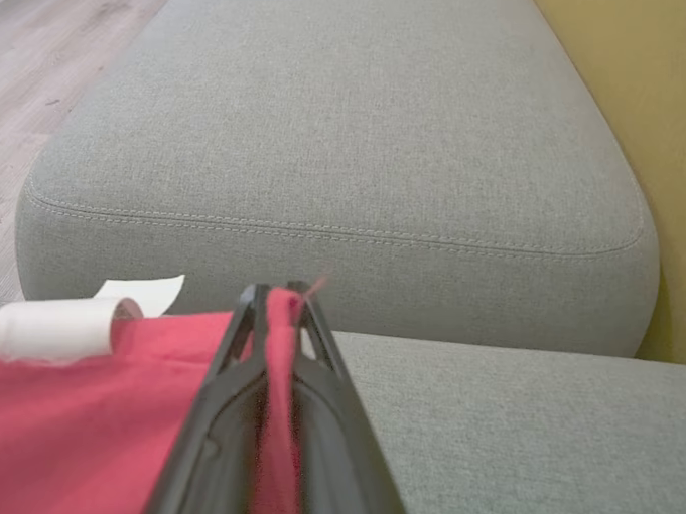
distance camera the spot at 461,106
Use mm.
Approx. 468 millimetres.
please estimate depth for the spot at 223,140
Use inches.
Approx. 16.3 inches.
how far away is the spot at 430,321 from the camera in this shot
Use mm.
Approx. 396 millimetres.
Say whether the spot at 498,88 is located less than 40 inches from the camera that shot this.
Yes.
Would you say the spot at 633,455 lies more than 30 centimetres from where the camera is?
No.
